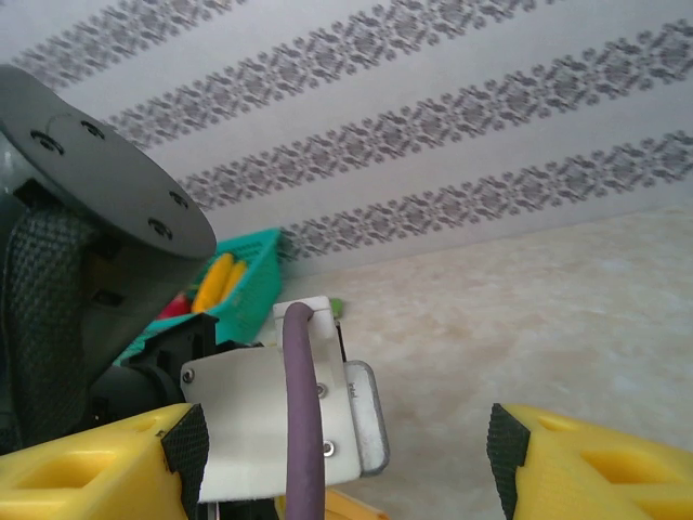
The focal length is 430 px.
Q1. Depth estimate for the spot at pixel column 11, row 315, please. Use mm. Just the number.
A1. 85

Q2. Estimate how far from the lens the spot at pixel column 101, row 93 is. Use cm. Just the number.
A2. 70.6

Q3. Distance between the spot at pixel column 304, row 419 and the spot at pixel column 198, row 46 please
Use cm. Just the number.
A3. 68.3

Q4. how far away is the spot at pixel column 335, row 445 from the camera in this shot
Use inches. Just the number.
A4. 5.7

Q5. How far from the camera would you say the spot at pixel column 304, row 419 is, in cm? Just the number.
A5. 9.5

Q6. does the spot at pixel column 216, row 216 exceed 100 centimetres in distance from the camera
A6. No.

